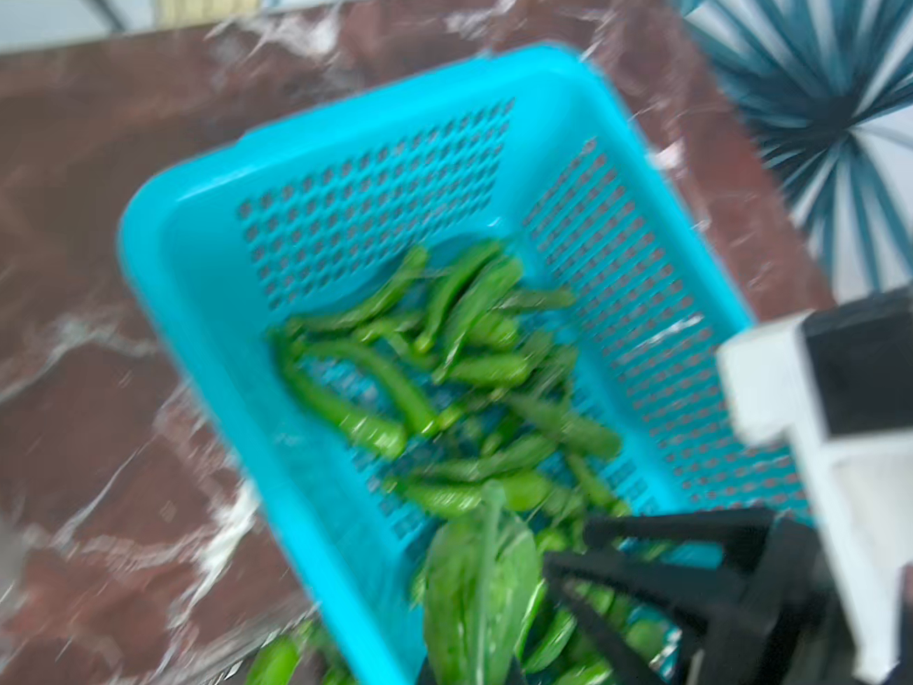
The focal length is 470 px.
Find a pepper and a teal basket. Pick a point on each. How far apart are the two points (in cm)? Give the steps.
Pepper: pixel (481, 251), depth ≈ 31.5 cm
Teal basket: pixel (495, 146), depth ≈ 29.2 cm
Difference across the image ≈ 5.5 cm
Depth difference = 31.5 − 29.2 = 2.3 cm
Total distance = √(difference across the image² + depth difference²) = √(5.5² + 2.3²) = 6.0 cm
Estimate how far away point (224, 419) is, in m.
0.179
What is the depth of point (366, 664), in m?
0.177
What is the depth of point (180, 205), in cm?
19.0
